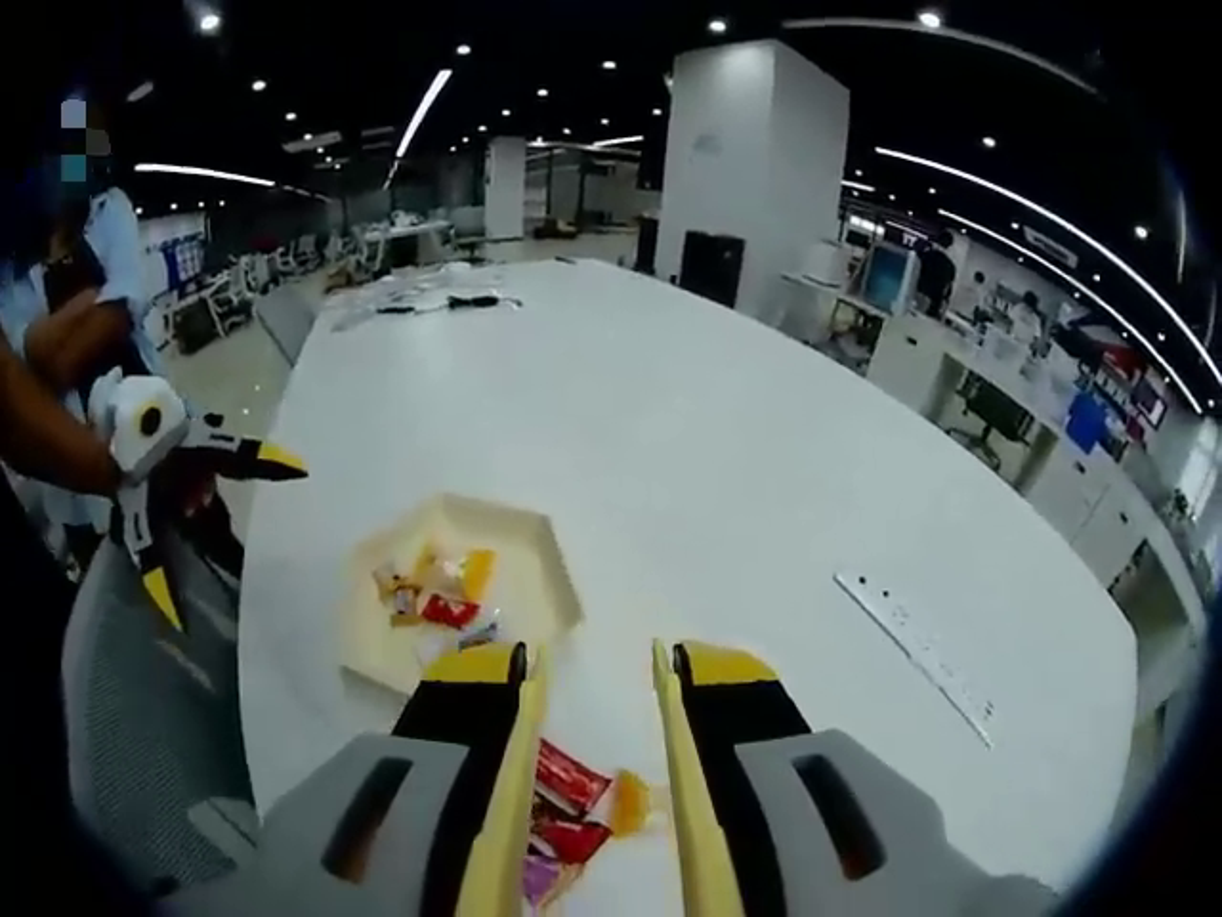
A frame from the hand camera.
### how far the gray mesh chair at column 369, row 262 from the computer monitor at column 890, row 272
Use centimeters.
~563.6 centimeters

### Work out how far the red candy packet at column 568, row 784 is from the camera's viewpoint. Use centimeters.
~20.0 centimeters

